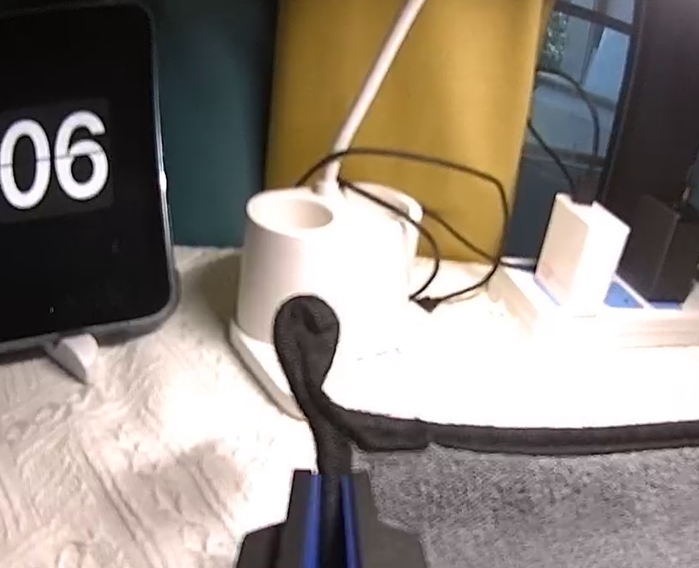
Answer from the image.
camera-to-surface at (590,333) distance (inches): 11.3
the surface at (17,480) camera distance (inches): 6.3
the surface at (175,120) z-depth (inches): 11.3
